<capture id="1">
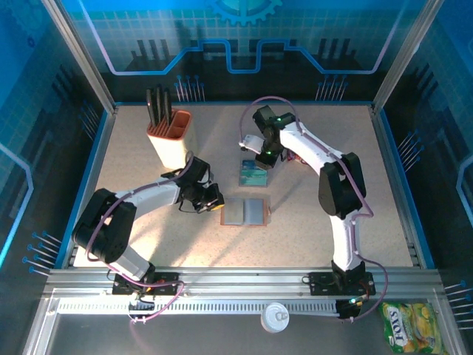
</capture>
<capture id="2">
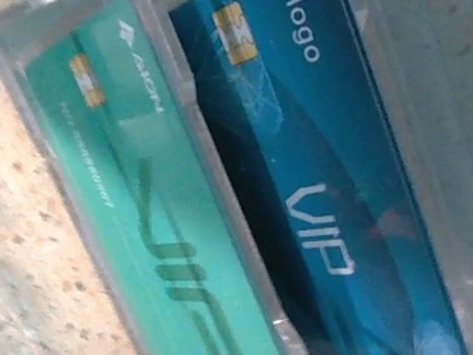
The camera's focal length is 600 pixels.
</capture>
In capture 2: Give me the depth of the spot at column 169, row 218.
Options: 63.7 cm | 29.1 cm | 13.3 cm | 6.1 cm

13.3 cm

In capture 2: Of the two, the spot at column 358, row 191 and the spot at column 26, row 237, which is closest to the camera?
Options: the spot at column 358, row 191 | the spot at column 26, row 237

the spot at column 358, row 191

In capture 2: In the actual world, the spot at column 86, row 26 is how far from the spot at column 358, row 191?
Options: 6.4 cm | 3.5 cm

6.4 cm

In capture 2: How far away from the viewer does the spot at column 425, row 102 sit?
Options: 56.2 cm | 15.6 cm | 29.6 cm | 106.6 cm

15.6 cm

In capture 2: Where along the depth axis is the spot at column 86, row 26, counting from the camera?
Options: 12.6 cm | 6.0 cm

12.6 cm

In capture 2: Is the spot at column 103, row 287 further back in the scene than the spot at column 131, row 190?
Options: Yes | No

Yes

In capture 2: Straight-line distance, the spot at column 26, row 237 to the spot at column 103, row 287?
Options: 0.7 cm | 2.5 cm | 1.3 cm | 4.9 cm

2.5 cm

